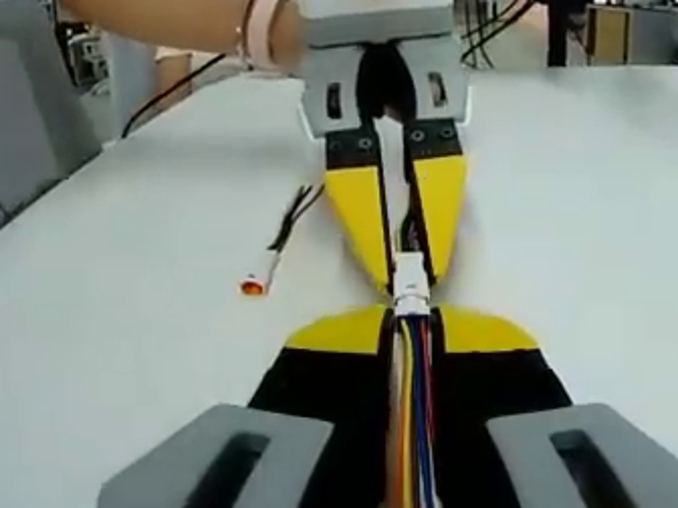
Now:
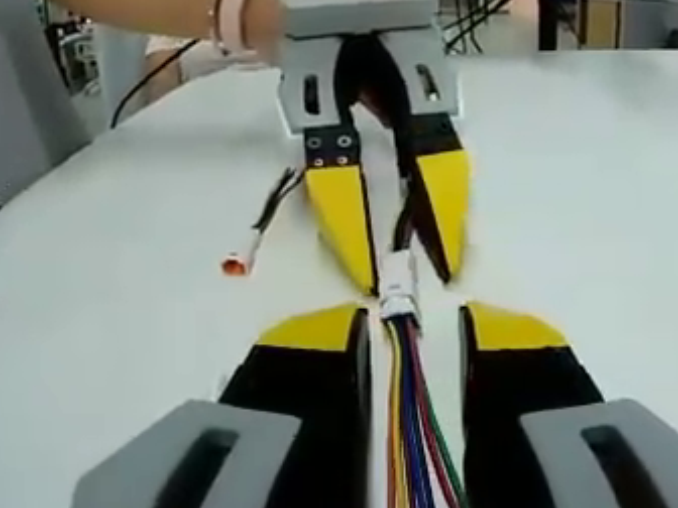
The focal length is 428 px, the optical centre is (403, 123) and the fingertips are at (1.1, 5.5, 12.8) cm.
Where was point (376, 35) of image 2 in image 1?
[393, 44]
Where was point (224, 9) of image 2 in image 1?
[253, 26]
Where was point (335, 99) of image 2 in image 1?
[357, 106]
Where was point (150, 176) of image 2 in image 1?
[166, 187]
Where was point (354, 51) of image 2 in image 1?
[374, 61]
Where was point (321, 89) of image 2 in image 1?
[344, 96]
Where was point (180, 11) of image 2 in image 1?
[208, 27]
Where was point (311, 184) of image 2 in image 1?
[331, 187]
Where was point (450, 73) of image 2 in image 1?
[461, 83]
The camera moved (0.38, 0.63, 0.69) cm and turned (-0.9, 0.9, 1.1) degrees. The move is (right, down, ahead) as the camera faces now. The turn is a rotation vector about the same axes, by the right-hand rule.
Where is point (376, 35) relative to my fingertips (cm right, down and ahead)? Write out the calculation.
Match in image 1: (393, 44)
Lens distortion: small
Corrected for the turn = (393, 44) rotated by (0.9, -0.9, -1.1) degrees = (385, 37)
Parallax in x = 385 - 376 = 9 px, too small to triangulate
Depth by eye ≈ 21.8 cm
Right of the camera = (x - centre x) * depth / focal length = (376 - 403) * 21.8 / 428 = -1.4 cm
Down from the camera = (y - centre y) * depth / focal length = (35 - 123) * 21.8 / 428 = -4.5 cm
From the fingertips = (right, down, depth) - fingertips = (-1.4, -4.5, 21.8) - (1.1, 5.5, 12.8) = (-2.5, -10.0, 9.0) cm
Between the fingers? no
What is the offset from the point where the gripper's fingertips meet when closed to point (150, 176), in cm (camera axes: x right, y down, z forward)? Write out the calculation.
Match in image 1: (166, 187)
Lens distortion: too large to triangulate
Depth by eye ≈ 23.9 cm
Right of the camera ≈ -16.3 cm
Down from the camera ≈ 3.4 cm
From the fingertips = (right, down, depth) - fingertips = (-16.3, 3.4, 23.9) - (1.1, 5.5, 12.8) = (-17.4, -2.1, 11.1) cm
Between the fingers? no
